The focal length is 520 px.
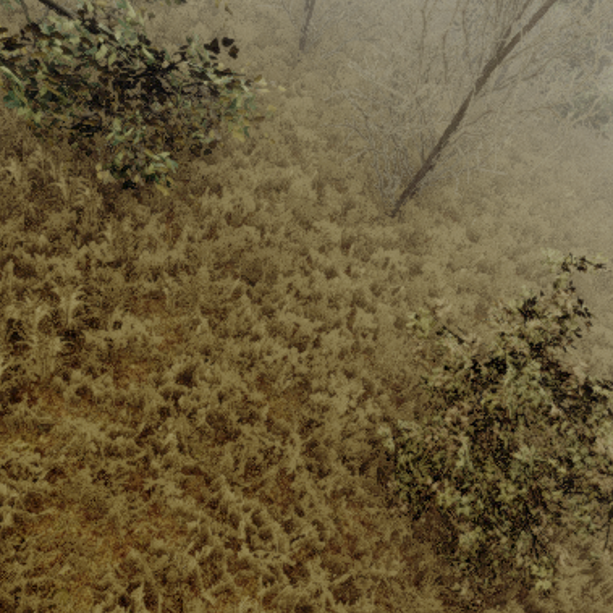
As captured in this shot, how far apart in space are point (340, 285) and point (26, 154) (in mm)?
5006

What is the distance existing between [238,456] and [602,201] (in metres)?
11.8

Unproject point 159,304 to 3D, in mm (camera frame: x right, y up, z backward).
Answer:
(-1928, 38, -6958)

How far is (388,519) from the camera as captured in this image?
5.62m

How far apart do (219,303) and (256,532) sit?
2937mm

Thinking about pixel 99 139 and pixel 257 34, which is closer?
pixel 99 139

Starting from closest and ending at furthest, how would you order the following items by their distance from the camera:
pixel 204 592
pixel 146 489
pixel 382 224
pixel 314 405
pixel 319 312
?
1. pixel 204 592
2. pixel 146 489
3. pixel 314 405
4. pixel 319 312
5. pixel 382 224

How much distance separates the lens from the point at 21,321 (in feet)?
18.5

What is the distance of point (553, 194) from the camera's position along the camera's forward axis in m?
12.3

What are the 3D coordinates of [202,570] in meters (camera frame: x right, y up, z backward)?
(-0.97, -2.49, -5.04)

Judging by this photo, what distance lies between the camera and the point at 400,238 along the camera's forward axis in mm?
8784

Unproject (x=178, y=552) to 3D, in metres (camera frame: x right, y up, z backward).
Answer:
(-1.16, -2.24, -4.88)

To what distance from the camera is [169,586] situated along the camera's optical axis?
477 cm

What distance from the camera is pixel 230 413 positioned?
559cm

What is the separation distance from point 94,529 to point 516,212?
10086 millimetres

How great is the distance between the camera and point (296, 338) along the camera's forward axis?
279 inches

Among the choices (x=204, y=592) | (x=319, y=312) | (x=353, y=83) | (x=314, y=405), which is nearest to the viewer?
(x=204, y=592)

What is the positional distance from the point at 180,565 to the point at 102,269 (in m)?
3.63

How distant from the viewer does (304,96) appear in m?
11.7

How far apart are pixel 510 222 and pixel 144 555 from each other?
9.44 meters

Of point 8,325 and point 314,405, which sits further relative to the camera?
point 314,405

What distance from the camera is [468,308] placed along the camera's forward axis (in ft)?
28.3

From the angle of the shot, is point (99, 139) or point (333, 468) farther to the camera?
point (99, 139)
